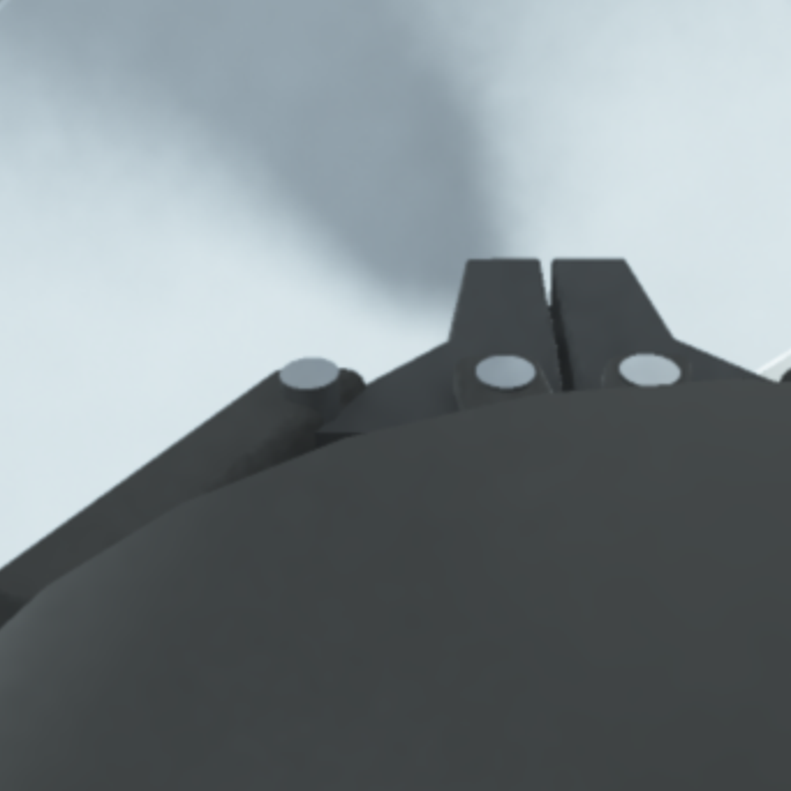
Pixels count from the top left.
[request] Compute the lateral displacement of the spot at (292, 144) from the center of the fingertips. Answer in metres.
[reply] 0.03 to the left
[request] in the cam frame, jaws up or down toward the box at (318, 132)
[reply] up
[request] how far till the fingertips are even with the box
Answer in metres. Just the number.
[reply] 0.02
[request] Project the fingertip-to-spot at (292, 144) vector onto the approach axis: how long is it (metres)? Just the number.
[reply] 0.02
